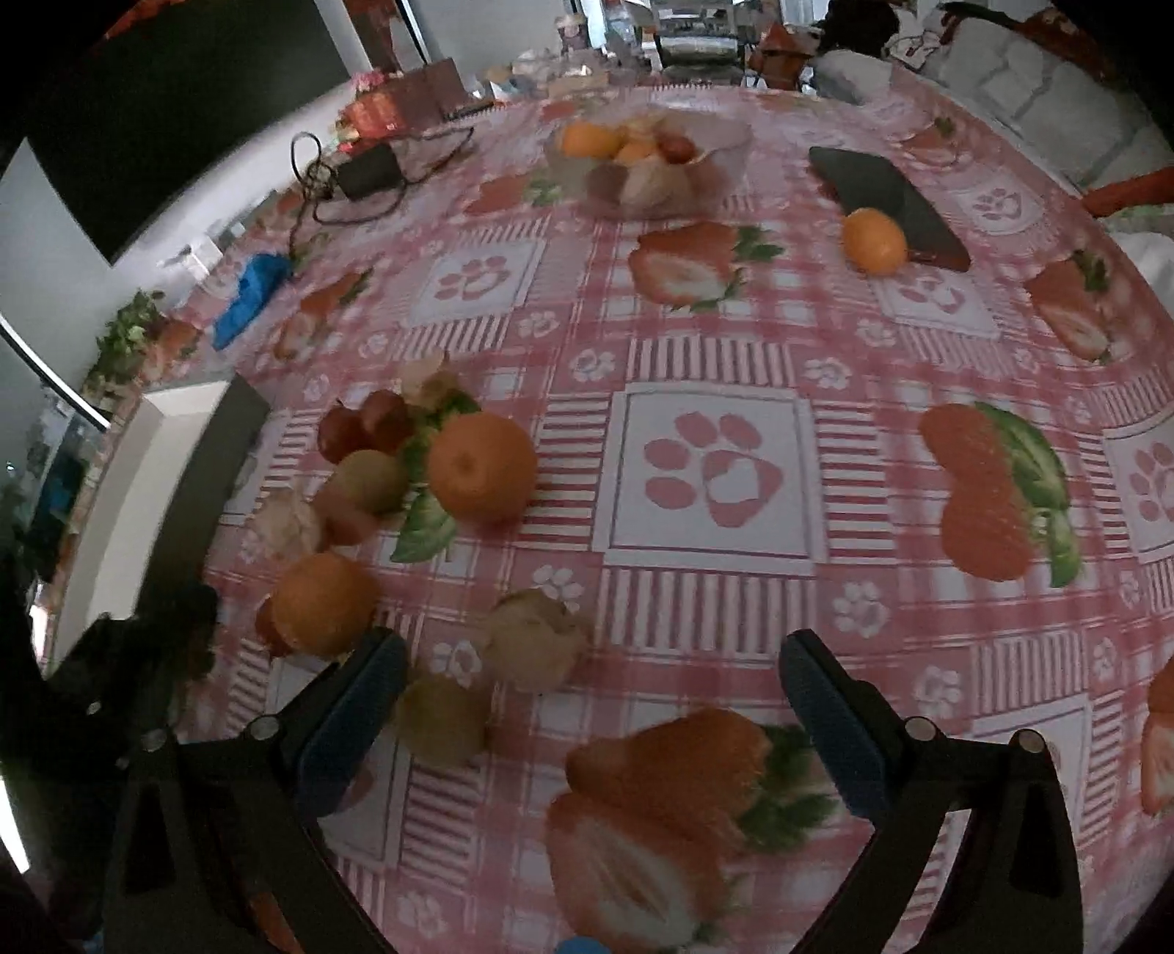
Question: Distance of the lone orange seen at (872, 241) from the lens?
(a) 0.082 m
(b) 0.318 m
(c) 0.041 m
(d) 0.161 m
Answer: (d)

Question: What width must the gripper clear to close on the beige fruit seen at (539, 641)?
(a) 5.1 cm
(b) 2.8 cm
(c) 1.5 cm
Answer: (b)

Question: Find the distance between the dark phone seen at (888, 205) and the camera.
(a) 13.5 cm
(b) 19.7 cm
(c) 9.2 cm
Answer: (b)

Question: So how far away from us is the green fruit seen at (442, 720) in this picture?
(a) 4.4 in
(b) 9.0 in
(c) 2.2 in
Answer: (a)

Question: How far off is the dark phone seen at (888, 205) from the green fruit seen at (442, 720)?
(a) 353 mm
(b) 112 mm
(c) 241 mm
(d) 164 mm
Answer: (a)

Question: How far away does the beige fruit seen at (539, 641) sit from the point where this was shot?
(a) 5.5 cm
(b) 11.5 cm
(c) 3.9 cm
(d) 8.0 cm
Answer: (b)

